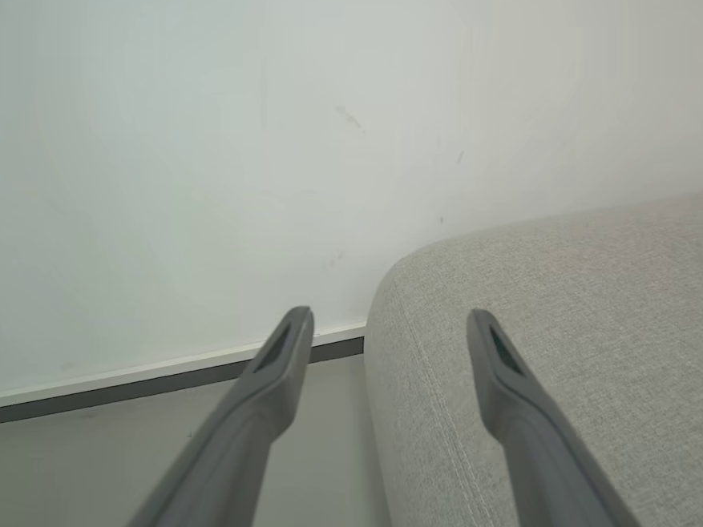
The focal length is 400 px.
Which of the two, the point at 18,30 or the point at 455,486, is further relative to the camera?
the point at 18,30

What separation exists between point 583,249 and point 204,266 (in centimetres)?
53.4

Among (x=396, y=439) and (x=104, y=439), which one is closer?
(x=396, y=439)

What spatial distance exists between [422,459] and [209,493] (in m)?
0.210

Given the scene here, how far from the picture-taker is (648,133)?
0.595m

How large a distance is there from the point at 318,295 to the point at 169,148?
0.993ft

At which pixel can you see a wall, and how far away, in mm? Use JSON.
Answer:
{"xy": [204, 136], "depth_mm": 556}

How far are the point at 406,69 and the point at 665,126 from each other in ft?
1.439

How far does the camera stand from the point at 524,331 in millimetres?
254

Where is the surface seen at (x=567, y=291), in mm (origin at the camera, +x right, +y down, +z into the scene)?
(158, 20, 273)

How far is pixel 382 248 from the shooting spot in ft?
2.153

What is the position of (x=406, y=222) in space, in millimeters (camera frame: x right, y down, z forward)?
(90, -67, 638)

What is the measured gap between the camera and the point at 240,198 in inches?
23.53

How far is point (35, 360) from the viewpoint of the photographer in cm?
68.8

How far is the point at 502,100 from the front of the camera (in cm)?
56.3

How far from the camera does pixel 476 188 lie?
622mm

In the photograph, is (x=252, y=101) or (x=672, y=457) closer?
(x=672, y=457)

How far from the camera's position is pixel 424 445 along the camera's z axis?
0.794 feet
